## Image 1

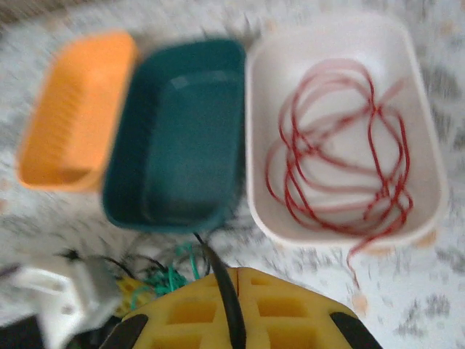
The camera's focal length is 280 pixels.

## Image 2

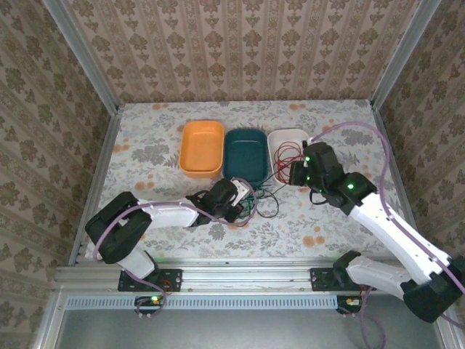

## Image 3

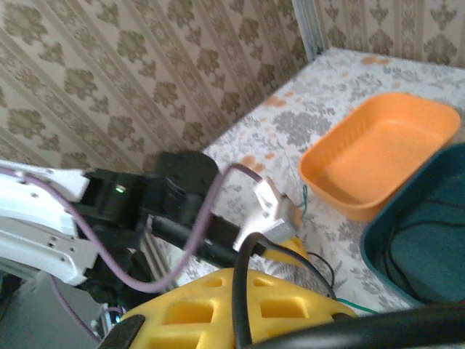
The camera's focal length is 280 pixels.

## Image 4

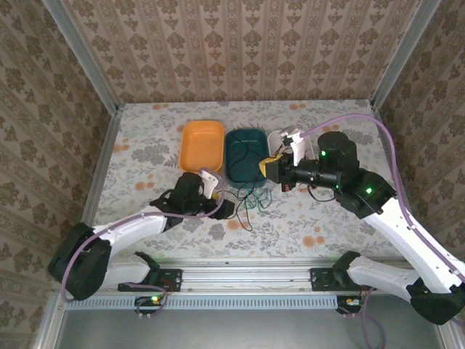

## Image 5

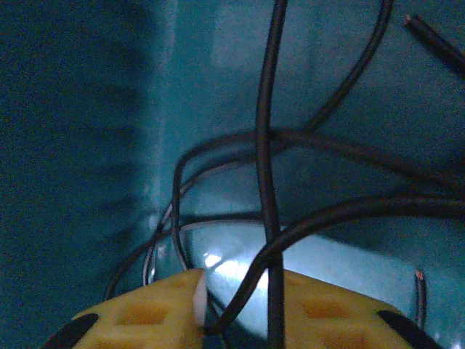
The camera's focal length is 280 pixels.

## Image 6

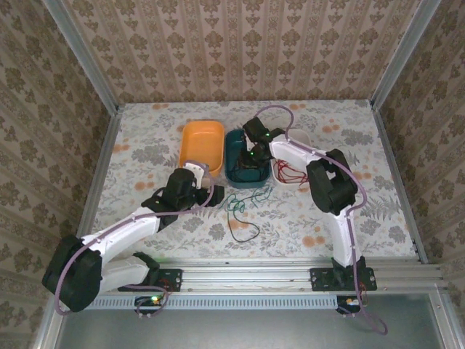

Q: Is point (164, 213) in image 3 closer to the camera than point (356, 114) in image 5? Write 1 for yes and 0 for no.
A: 0
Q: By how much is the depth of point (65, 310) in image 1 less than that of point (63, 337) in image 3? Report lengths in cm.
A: 35.4 centimeters
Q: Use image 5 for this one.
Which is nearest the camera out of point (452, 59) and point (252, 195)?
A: point (452, 59)
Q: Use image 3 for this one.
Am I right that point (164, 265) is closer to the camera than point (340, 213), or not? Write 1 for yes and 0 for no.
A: 0
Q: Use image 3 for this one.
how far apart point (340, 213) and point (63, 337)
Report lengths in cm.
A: 58.2 centimeters
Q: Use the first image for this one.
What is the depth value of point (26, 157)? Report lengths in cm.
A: 40.1 centimeters
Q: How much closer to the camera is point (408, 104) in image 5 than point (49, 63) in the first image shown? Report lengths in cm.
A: 47.0 centimeters
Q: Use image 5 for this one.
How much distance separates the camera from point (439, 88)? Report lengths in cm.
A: 8.6 centimeters
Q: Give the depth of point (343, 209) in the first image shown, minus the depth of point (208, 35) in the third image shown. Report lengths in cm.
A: -41.3 centimeters
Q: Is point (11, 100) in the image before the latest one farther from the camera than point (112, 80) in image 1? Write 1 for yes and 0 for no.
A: 0
